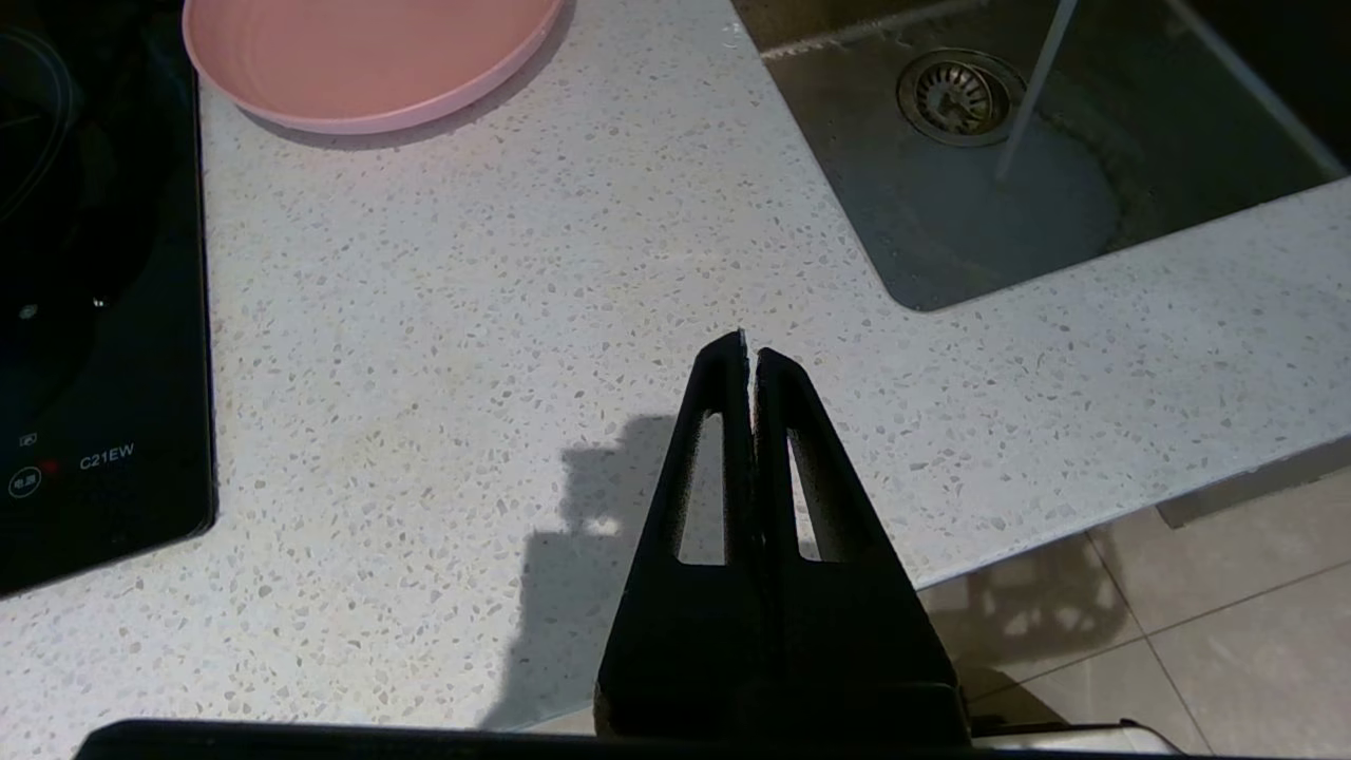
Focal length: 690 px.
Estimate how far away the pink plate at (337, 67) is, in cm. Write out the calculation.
Physical span ≈ 15.2 cm
Opposite edges: (196, 67), (519, 67)
Apparent span = 519 - 196 = 323 px
Depth = focal length × physical span / apparent span = 690 × 15.2 / 323 = 32.5 cm
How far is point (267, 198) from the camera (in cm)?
33.0
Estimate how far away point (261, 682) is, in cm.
24.6
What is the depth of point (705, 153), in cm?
33.1
